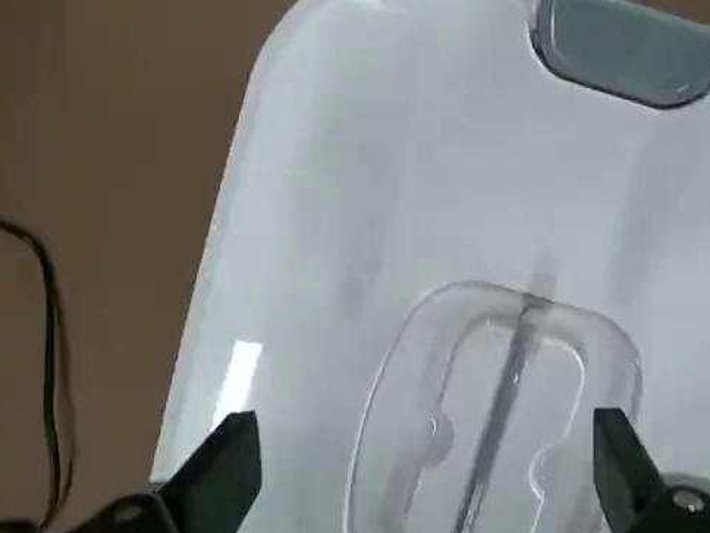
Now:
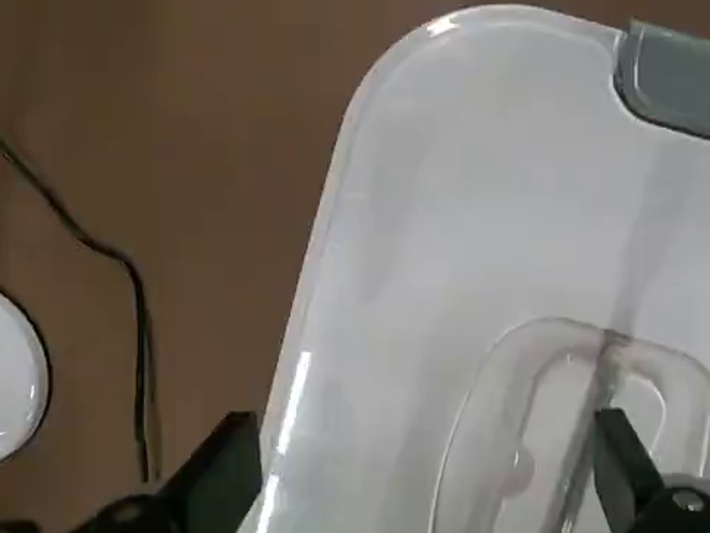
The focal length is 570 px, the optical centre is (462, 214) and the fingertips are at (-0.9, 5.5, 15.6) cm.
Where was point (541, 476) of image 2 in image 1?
[460, 443]
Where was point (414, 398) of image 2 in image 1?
[328, 368]
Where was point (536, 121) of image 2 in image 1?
[453, 78]
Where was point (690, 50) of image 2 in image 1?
[606, 7]
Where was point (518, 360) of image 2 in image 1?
[437, 325]
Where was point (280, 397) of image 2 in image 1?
[186, 369]
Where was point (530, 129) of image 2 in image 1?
[447, 87]
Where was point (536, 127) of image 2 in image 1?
[453, 84]
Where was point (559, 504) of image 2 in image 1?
[475, 469]
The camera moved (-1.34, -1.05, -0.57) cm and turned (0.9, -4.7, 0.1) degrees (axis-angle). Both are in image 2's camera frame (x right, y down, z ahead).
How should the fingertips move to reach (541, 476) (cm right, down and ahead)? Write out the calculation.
Same point in image 1: (460, 443)
Lens distortion: small
With the camera's turn undone = (460, 443) rotated by (-0.9, 4.7, -0.1) degrees = (507, 454)
Disparity in x = 507 − 541 = -34 px
Pixels from centre = 507 − 462 = 45 px
Depth = (focal length × move right − pixels from centre × move ahead) ÷ disparity = (570 × (-1.34) − 45 × (-0.57)) ÷ (-34) = (-763.8 − (-25.65)) ÷ (-34) = -738.15 ÷ (-34) = 21.7 cm
Right of the camera = (x − centre x) × depth ÷ focal length = (541 − 462) × 21.7 ÷ 570 = 3.0 cm
Down from the camera = (y − centre y) × depth ÷ focal length = (476 − 214) × 21.7 ÷ 570 = 10.0 cm
From the fingertips = (right, down, depth) − fingertips = (3.0, 10.0, 21.7) − (-0.9, 5.5, 15.6) = (3.9, 4.5, 6.1) cm
Would the fingertips close on that exact spot? no
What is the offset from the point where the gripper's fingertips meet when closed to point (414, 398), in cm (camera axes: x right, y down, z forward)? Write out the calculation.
Same point in image 1: (328, 368)
Lens distortion: small
With the camera's turn undone = (328, 368) rotated by (-0.9, 4.7, -0.1) degrees = (376, 375)
Disparity in x = 376 − 414 = -38 px
Pixels from centre = 376 − 462 = -86 px
Depth = (focal length × move right − pixels from centre × move ahead) ÷ disparity = (570 × (-1.34) − (-86) × (-0.57)) ÷ (-38) = (-763.8 − 49.02) ÷ (-38) = -812.82 ÷ (-38) = 21.4 cm
Right of the camera = (x − centre x) × depth ÷ focal length = (414 − 462) × 21.4 ÷ 570 = -1.8 cm
Down from the camera = (y − centre y) × depth ÷ focal length = (398 − 214) × 21.4 ÷ 570 = 6.9 cm
From the fingertips = (right, down, depth) − fingertips = (-1.8, 6.9, 21.4) − (-0.9, 5.5, 15.6) = (-0.9, 1.4, 5.8) cm
Would the fingertips close on that exact spot? no
